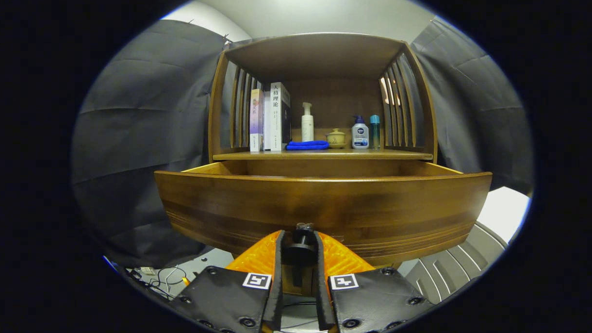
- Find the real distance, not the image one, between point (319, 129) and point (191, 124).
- About 819 mm.
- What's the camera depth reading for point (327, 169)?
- About 398 mm.
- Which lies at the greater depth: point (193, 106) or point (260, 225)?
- Point (193, 106).
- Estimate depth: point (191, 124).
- About 849 mm.
